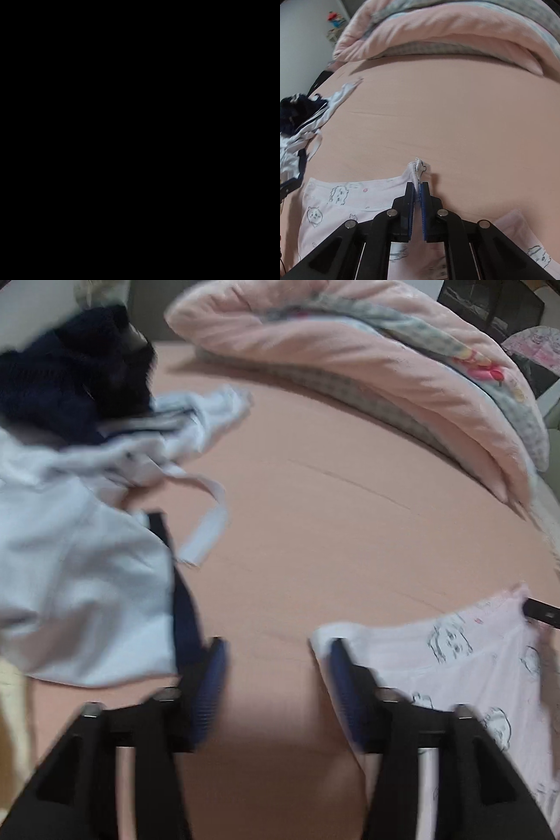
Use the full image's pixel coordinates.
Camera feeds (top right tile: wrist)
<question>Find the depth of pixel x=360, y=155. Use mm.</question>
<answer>220 mm</answer>
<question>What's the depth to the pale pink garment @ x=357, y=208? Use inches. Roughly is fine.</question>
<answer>6 in</answer>
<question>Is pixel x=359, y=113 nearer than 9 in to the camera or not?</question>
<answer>no</answer>
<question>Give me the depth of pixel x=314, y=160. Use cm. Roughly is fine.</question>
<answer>26 cm</answer>
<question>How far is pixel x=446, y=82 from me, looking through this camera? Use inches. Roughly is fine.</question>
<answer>11 in</answer>
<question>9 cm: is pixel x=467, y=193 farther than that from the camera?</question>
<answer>yes</answer>
